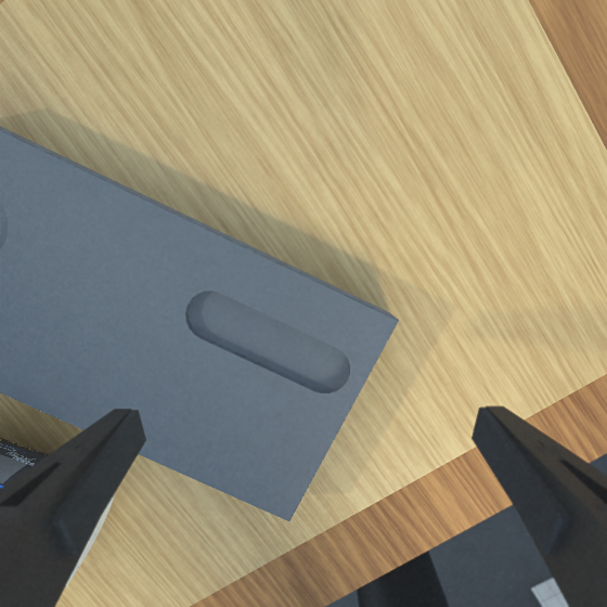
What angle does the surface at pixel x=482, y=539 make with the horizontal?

0°.

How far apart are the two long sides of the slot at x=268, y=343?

0.020 m.

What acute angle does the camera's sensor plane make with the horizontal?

10°.

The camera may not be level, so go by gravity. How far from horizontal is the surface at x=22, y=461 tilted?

79°.

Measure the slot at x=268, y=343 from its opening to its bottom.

0.003 m.

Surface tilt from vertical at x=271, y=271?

90°.

